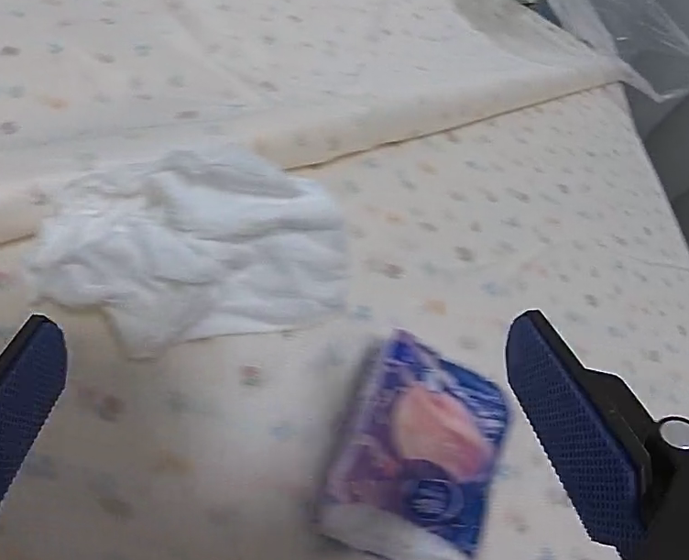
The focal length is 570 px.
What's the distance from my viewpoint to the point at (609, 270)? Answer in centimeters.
around 31.3 cm
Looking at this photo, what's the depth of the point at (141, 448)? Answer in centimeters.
around 15.1 cm
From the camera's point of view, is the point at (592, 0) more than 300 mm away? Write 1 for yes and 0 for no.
1
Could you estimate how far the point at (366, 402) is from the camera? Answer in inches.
around 6.8 in
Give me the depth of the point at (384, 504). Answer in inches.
around 6.2 in
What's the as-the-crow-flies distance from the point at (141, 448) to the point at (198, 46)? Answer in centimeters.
around 19.5 cm
